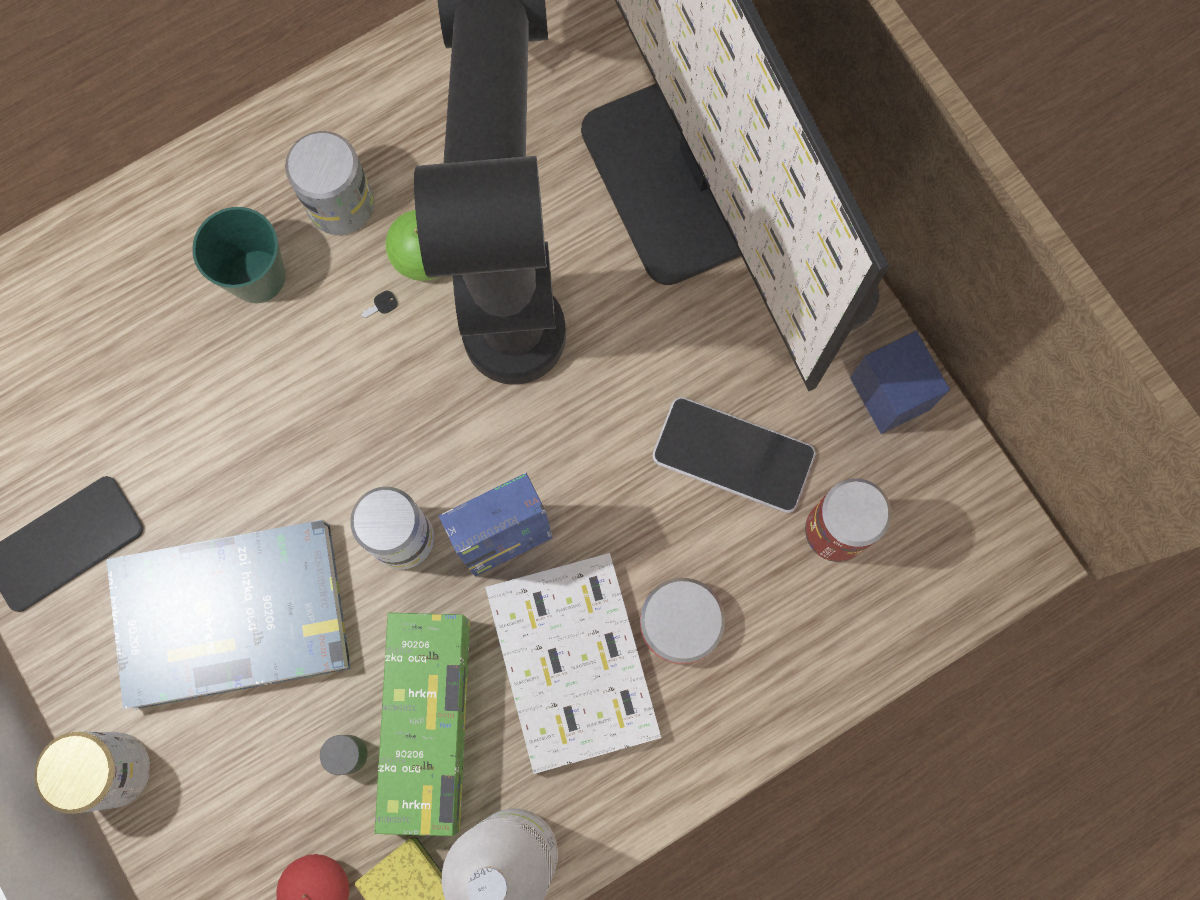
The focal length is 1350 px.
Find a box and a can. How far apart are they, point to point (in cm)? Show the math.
Box: at (497, 525), depth ≈ 122.7 cm
Can: at (330, 182), depth ≈ 137.0 cm
Offset across the image ≈ 38.4 cm
Depth offset = 137.0 − 122.7 = 14.3 cm
Straight-line distance = √(offset across the image² + depth offset²) = √(38.4² + 14.3²) = 41.0 cm
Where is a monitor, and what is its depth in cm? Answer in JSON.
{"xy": [742, 170], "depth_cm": 124.0}
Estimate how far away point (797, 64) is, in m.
1.38
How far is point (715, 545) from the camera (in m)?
1.40
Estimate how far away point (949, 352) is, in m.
1.44
